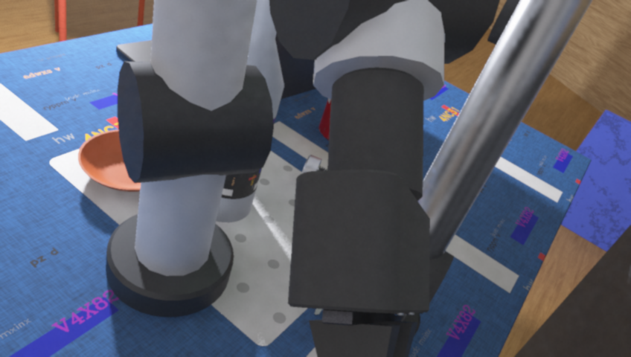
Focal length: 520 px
The surface at <325, 41> — depth? Use inches. Digits only.
Answer:
11.3
The surface at <590, 255> — depth? Use inches. Digits only.
Answer:
90.4
The surface at <365, 26> — depth? Use inches. Digits only.
Answer:
10.9
The surface at <113, 191> — depth? Use inches. Digits only.
Answer:
25.3
